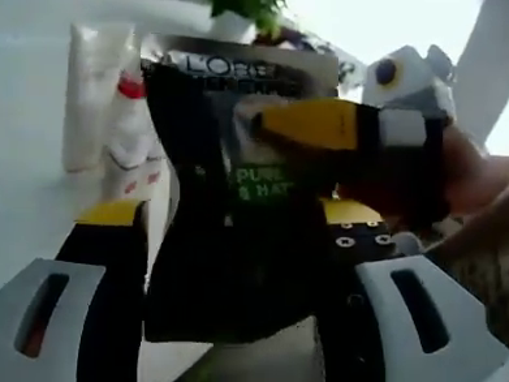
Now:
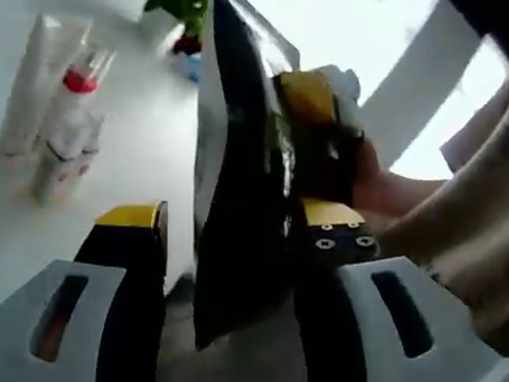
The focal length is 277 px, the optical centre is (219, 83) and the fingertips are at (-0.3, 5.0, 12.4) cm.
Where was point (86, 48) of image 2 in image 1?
[135, 53]
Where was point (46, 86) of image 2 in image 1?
[95, 98]
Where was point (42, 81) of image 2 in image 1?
[90, 93]
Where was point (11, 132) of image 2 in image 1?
[68, 149]
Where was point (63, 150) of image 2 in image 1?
[124, 159]
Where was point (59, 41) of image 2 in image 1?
[98, 49]
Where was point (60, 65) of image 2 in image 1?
[108, 74]
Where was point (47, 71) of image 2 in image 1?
[94, 82]
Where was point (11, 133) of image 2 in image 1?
[68, 150]
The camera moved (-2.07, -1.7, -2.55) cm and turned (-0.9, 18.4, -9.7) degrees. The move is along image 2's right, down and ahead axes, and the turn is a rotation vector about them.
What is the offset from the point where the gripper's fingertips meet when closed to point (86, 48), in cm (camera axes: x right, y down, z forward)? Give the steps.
In image 1: (135, 53)
Lens distortion: too large to triangulate
Depth ≈ 22.8 cm
Right of the camera ≈ -12.0 cm
Down from the camera ≈ -3.1 cm
From the fingertips = (right, down, depth) - fingertips = (-12.0, -3.1, 22.8) - (-0.3, 5.0, 12.4) = (-11.7, -8.1, 10.4) cm
Would closing now pinch that exact spot? no
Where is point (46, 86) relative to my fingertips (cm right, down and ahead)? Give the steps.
In image 1: (95, 98)
Lens distortion: too large to triangulate
Depth ≈ 20.0 cm
Right of the camera ≈ -14.6 cm
Down from the camera ≈ 0.3 cm
From the fingertips = (right, down, depth) - fingertips = (-14.6, 0.3, 20.0) - (-0.3, 5.0, 12.4) = (-14.3, -4.7, 7.6) cm
Would closing now pinch that exact spot? no
